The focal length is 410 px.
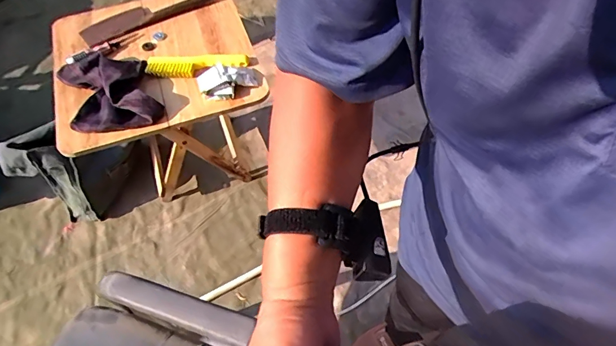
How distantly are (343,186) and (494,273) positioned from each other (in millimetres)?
134

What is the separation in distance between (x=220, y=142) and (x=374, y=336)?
83.3 cm

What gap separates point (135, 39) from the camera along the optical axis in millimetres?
1038

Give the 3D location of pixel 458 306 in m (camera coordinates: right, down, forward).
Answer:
(0.184, 0.163, 0.506)

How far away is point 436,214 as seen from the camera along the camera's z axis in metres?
0.459

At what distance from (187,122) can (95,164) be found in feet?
1.381

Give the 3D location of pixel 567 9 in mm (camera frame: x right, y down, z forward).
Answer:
(97, -61, 154)

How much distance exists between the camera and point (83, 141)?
2.995ft

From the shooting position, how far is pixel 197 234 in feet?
4.106

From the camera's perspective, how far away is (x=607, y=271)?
0.217 m

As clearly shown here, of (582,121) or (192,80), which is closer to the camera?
(582,121)

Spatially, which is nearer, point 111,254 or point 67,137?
point 67,137

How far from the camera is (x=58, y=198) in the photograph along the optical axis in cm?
134.0

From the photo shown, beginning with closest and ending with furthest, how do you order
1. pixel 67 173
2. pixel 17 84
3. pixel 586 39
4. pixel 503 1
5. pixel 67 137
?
pixel 586 39, pixel 503 1, pixel 67 137, pixel 67 173, pixel 17 84

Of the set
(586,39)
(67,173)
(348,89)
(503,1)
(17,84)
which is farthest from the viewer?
(17,84)

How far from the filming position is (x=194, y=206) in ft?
4.391

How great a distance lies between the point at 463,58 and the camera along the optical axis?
0.683 ft

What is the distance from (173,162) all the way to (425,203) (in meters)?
0.889

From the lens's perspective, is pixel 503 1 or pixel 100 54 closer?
pixel 503 1

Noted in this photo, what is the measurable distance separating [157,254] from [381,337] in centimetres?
71.8

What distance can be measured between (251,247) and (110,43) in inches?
26.72

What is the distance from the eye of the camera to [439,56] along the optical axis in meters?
0.220

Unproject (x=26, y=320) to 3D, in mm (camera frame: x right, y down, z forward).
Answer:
(-802, 421, 1178)
